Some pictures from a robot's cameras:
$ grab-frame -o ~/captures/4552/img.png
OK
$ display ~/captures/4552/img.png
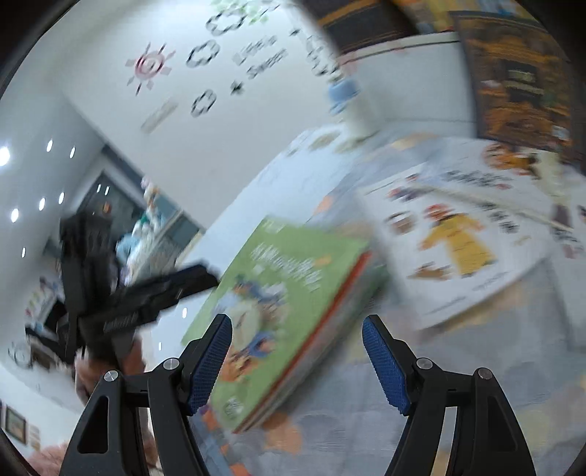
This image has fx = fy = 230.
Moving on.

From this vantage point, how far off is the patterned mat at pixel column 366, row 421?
Depth: 151 mm.

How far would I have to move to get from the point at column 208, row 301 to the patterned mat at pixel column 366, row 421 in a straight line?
Around 247 mm.

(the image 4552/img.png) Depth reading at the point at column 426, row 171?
Approximately 265 mm.

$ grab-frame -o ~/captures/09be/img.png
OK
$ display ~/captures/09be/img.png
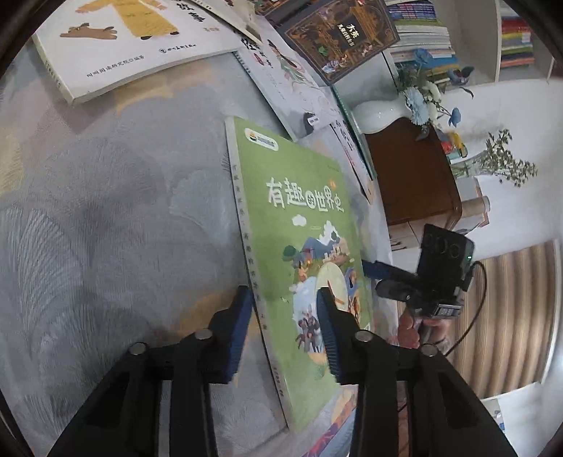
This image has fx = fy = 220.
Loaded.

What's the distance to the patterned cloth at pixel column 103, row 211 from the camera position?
Approximately 66 mm.

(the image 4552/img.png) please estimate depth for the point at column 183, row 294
Roughly 168 mm from the viewpoint.

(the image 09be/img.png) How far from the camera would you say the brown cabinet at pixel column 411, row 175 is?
Around 582 mm.

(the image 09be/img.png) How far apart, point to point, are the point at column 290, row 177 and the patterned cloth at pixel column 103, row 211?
Roughly 130 mm.

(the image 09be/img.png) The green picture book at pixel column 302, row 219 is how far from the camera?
Approximately 166 mm.

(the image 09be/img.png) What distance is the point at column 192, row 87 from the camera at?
113 mm from the camera.

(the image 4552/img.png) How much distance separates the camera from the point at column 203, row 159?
Depth: 1279 mm.

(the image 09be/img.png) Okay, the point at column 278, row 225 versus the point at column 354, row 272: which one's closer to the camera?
The point at column 278, row 225, I think.

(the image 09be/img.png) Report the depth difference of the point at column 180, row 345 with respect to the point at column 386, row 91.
Around -472 mm, I think.

